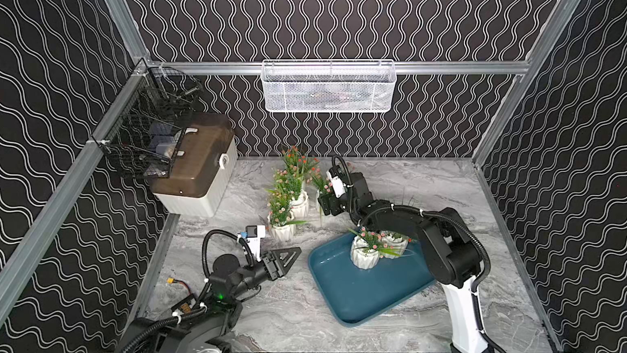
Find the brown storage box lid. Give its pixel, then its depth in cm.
(210, 134), 101.1 cm
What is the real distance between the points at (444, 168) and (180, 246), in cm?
101.0
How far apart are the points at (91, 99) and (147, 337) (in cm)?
58.7
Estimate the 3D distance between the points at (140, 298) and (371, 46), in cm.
104.8
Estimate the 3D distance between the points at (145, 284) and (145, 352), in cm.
55.3
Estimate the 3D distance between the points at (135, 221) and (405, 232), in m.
0.784
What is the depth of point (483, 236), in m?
1.006
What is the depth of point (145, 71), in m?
0.910
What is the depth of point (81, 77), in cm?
70.1
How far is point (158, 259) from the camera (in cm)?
99.2
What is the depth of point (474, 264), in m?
0.584
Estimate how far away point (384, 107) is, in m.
0.929
